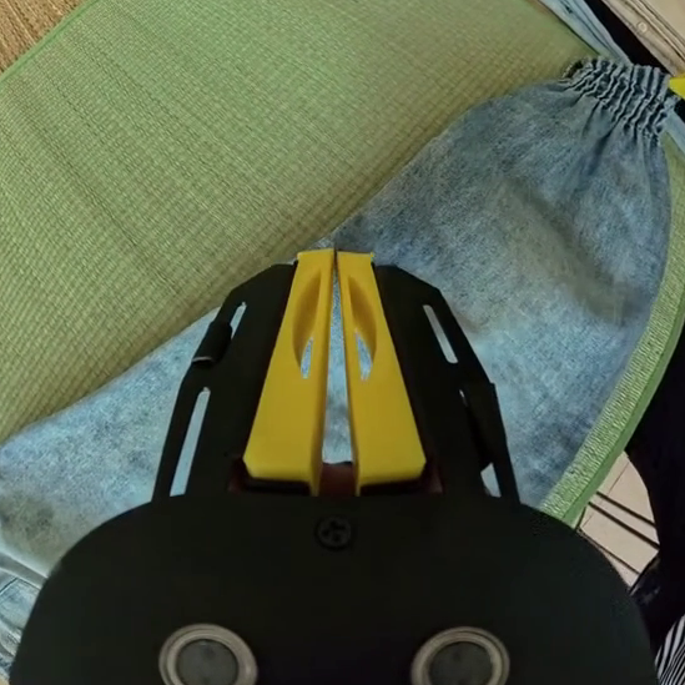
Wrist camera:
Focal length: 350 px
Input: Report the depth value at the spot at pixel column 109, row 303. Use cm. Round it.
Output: 24 centimeters from the camera.
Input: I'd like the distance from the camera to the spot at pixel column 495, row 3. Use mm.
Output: Somewhere near 241 millimeters.
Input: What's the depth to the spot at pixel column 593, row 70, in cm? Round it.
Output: I'd say 23 centimeters.
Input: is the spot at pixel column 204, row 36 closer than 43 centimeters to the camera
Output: Yes.
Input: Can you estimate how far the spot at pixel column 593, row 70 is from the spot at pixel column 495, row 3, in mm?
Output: approx 135 millimeters
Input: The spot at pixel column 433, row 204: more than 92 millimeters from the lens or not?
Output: Yes.
